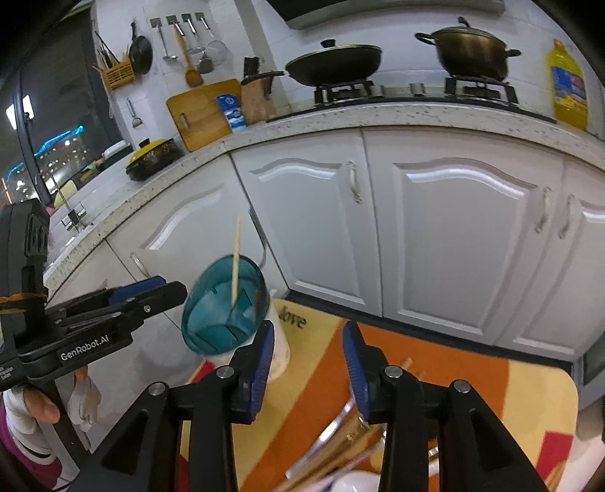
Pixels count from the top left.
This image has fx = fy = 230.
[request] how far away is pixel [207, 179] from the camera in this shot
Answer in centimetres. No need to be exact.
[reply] 63 cm
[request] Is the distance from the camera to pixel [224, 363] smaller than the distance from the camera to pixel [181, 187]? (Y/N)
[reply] Y
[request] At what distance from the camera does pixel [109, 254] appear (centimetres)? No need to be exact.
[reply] 43 cm
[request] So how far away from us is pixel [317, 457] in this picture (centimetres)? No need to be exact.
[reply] 20 cm
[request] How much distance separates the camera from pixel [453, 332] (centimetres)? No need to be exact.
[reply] 65 cm
